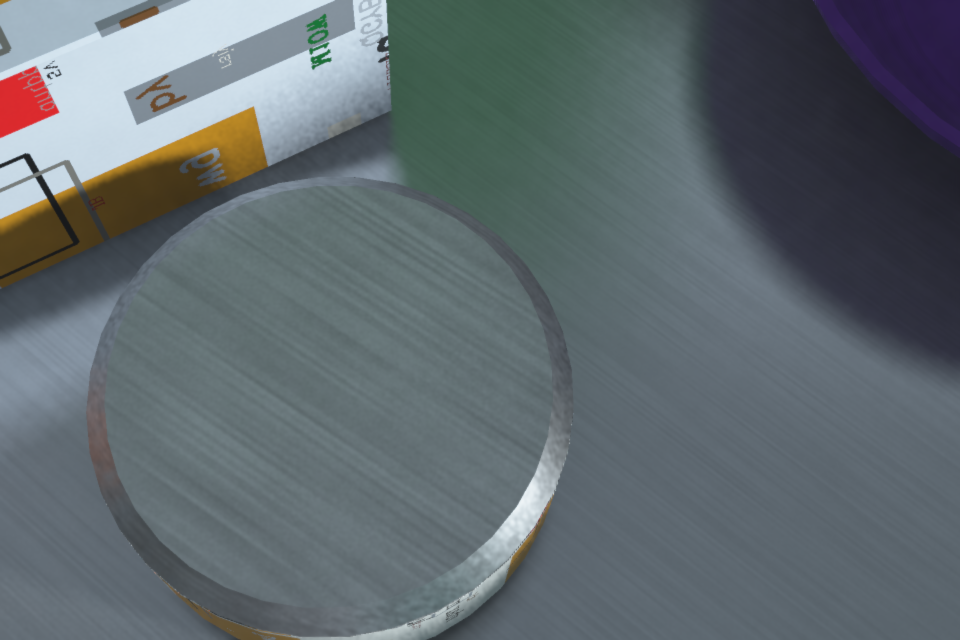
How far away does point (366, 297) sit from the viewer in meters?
0.230

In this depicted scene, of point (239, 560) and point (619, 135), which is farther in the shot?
point (619, 135)

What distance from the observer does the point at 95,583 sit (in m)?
0.244

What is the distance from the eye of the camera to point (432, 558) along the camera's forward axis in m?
0.213

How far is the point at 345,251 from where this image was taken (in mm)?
233

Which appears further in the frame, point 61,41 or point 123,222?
point 123,222

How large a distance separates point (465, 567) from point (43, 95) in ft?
0.350

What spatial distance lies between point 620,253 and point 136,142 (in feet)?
0.331

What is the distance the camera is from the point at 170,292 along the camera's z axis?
22.9cm

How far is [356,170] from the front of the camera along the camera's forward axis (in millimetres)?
279

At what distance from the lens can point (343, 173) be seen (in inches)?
10.98

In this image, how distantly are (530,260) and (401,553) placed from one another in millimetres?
82

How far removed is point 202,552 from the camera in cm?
21.2

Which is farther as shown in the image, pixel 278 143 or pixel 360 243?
pixel 278 143

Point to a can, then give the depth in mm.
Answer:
[331,412], 222 mm

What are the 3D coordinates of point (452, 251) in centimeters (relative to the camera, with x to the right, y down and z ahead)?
(-0.5, -1.2, 23.4)

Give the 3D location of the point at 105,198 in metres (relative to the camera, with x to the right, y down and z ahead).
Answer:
(-0.074, -0.024, 0.256)

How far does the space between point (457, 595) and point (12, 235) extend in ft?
0.369
